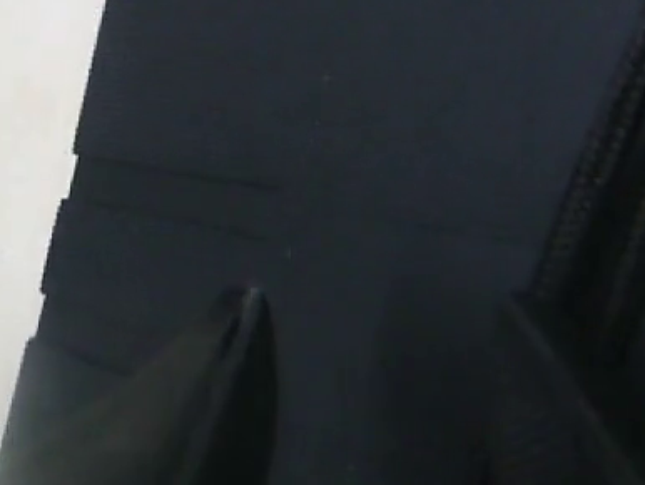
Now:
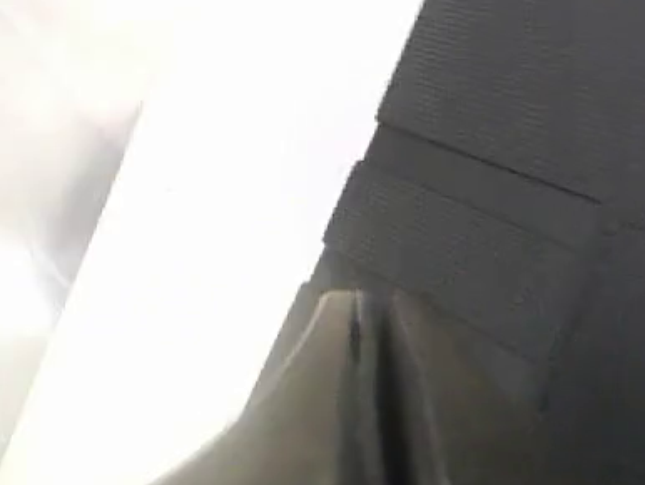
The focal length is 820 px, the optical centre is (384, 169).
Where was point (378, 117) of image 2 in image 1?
[76, 150]
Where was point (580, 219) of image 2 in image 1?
[265, 210]
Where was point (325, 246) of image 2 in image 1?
[45, 295]
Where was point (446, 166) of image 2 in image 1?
[144, 185]
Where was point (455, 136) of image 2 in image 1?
[147, 153]
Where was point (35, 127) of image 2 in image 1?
out of view
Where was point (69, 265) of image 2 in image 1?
out of view
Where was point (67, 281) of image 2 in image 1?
out of view
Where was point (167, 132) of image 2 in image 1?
out of view
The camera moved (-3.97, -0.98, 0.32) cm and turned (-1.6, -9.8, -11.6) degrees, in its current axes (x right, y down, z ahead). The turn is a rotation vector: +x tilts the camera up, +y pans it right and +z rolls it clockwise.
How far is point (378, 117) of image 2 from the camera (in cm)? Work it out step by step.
In image 1: (76, 150)
Lens distortion: small
With the camera's turn undone = (76, 150) rotated by (1.6, 9.8, 11.6) degrees = (238, 83)
Disparity in x = 238 - 378 = -140 px
Pixels from centre = 238 - 384 = -146 px
Depth = (focal length * move right - pixels from centre * move ahead) / disparity = (820 * (-3.97) - (-146) * 0.32) / (-140) = (-3255.4 - (-46.72)) / (-140) = -3208.68 / (-140) = 22.9 cm
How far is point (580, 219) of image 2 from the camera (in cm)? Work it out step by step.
In image 1: (265, 210)
Lens distortion: small
With the camera's turn undone = (265, 210) rotated by (1.6, 9.8, 11.6) degrees = (402, 176)
Disparity in x = 402 - 580 = -178 px
Pixels from centre = 402 - 384 = 18 px
Depth = (focal length * move right - pixels from centre * move ahead) / disparity = (820 * (-3.97) - 18 * 0.32) / (-178) = (-3255.4 - 5.76) / (-178) = -3261.16 / (-178) = 18.3 cm
